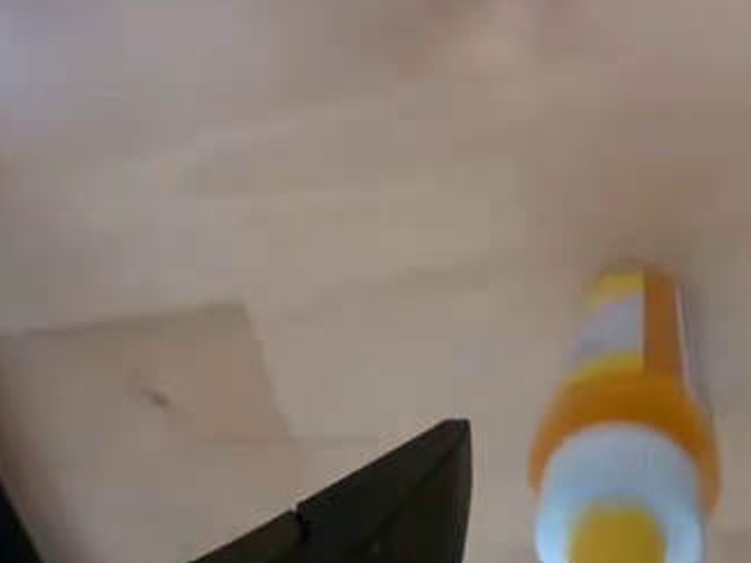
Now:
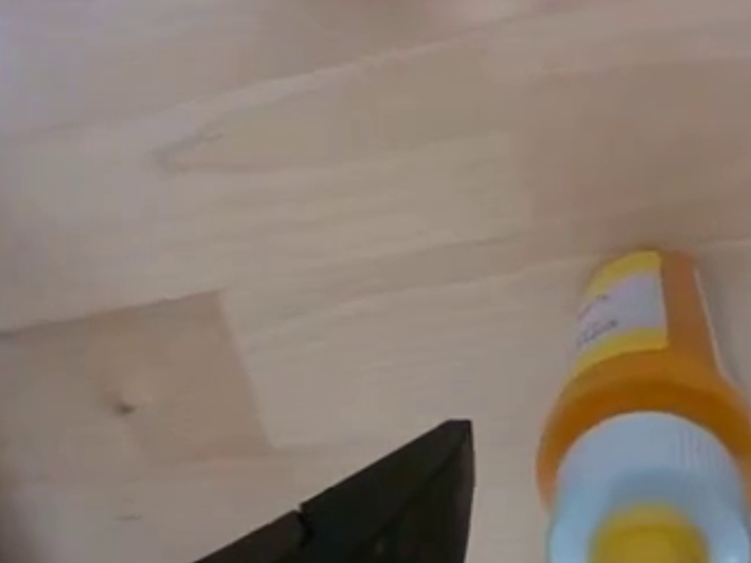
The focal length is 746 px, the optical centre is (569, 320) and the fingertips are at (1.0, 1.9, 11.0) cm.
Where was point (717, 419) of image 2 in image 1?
[681, 432]
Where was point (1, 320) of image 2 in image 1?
[43, 319]
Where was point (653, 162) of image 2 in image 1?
[640, 191]
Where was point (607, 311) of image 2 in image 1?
[593, 329]
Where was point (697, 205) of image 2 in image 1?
[680, 230]
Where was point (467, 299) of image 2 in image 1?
[469, 309]
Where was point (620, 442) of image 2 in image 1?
[597, 448]
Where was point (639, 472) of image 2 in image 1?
[612, 475]
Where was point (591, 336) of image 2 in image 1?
[578, 351]
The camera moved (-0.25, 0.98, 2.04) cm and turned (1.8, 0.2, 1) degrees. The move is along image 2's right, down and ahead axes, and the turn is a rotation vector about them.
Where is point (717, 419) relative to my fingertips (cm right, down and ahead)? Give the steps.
Match in image 1: (681, 432)
Lens distortion: small
Without the rotation = (681, 432) rotated by (-1.8, -0.2, -1) degrees = (681, 454)
Shift in x = 681 - 717 = -36 px
Pixels from centre = 681 - 569 = 112 px
Depth = (focal length * move right - pixels from centre * move ahead) / shift = (746 * (-0.25) - 112 * 2.04) / (-36) = (-186.5 - 228.48) / (-36) = -414.98 / (-36) = 11.5 cm
Right of the camera = (x - centre x) * depth / focal length = (717 - 569) * 11.5 / 746 = 2.3 cm
Down from the camera = (y - centre y) * depth / focal length = (419 - 320) * 11.5 / 746 = 1.5 cm
Offset = (right, down, depth) - fingertips = (2.3, 1.5, 11.5) - (1.0, 1.9, 11.0) = (1.3, -0.4, 0.5) cm
Would closing now pinch that exact spot? maybe
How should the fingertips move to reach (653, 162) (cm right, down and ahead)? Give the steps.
Match in image 1: (640, 191)
Lens distortion: small
Without the rotation = (640, 191) rotated by (-1.8, -0.2, -1) degrees = (635, 214)
Shift in y = 214 - 162 = 52 px
Pixels from centre = 214 - 320 = -106 px
Depth = (focal length * move down - pixels from centre * move ahead) / shift = (746 * 0.98 - (-106) * 2.04) / 52 = (731.08 - (-216.24)) / 52 = 947.32 / 52 = 18.2 cm
Right of the camera = (x - centre x) * depth / focal length = (653 - 569) * 18.2 / 746 = 2.0 cm
Down from the camera = (y - centre y) * depth / focal length = (162 - 320) * 18.2 / 746 = -3.9 cm
Offset = (right, down, depth) - fingertips = (2.0, -3.9, 18.2) - (1.0, 1.9, 11.0) = (1.0, -5.8, 7.2) cm
Would closing now pinch that exact spot? no
